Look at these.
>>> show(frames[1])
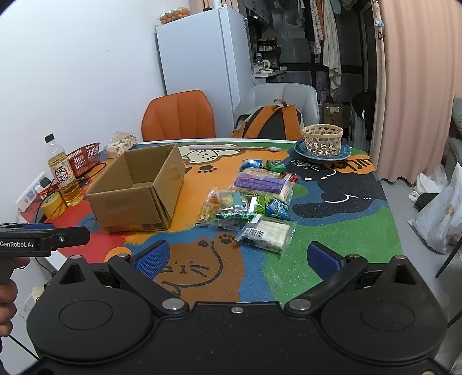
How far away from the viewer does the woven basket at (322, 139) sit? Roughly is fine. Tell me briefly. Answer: About 0.50 metres from the camera.
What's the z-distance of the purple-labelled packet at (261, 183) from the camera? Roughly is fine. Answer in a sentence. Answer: It's about 0.43 metres away.
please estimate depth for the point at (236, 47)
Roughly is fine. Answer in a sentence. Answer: I'd say 1.18 metres.
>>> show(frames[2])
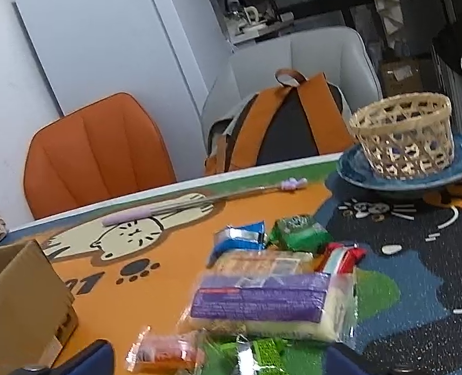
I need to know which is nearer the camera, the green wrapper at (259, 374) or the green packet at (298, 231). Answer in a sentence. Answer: The green wrapper is closer.
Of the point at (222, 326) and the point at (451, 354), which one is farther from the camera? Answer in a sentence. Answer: The point at (222, 326) sits farther back.
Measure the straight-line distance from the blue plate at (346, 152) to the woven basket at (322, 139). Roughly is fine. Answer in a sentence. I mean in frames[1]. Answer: They're about 0.09 metres apart.
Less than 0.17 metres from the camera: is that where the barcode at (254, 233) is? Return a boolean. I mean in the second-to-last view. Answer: false
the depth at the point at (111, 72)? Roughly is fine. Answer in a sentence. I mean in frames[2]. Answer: I'd say 1.24 metres.
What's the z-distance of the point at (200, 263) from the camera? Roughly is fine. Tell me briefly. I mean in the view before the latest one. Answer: Looks like 0.32 metres.
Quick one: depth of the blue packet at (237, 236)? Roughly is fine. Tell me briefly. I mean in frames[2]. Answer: 0.38 metres from the camera.
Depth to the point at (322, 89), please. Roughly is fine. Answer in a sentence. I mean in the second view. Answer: The camera is 0.81 metres from the point at (322, 89).
